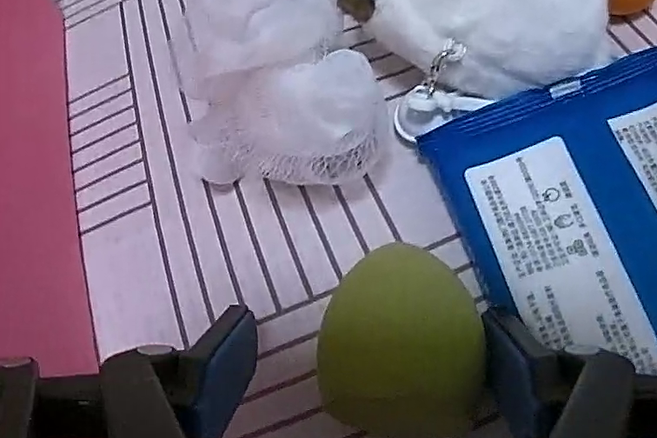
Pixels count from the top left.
(1) If the wipes pack drifted to the right in the image and the green egg-shaped sponge didn't move, would the two get closer horizontally?
Solution: No
(2) Hit the wipes pack from its left side, as seen in the image: would it move toward the picture's middle?
Solution: No
